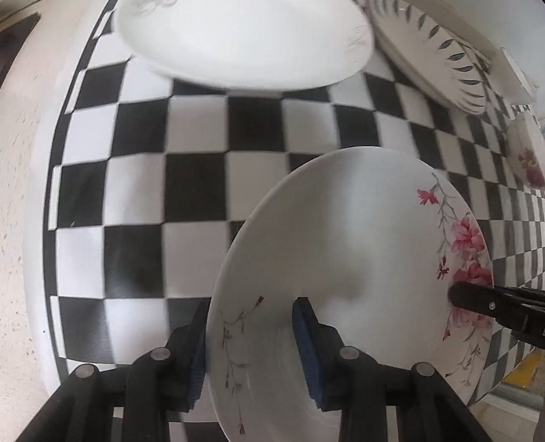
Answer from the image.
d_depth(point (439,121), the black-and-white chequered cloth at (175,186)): 64 mm
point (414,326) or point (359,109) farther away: point (359,109)
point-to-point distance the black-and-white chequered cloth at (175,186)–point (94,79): 133 mm
